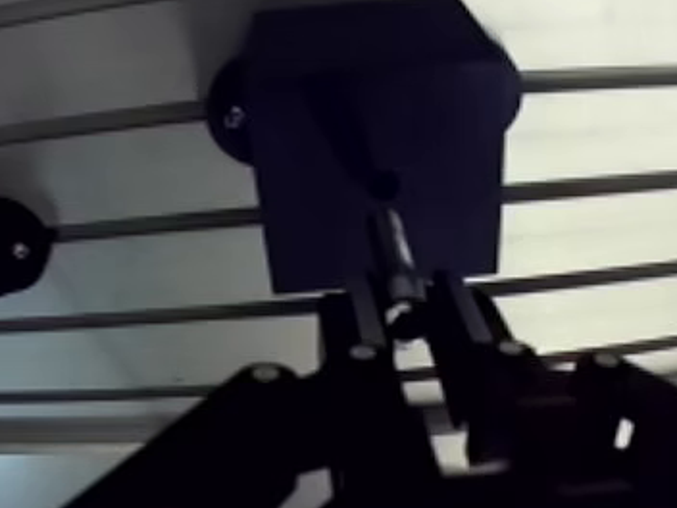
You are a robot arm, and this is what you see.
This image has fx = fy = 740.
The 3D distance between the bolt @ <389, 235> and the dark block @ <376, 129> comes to 1.3 inches.
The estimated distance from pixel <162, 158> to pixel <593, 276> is 8.0 inches.
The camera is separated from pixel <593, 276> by 13.3 inches.
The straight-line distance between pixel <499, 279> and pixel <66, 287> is 7.8 inches.
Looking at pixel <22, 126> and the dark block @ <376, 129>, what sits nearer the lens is the dark block @ <376, 129>.
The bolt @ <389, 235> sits 7.6 inches from the camera.
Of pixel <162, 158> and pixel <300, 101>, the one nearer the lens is pixel <300, 101>.
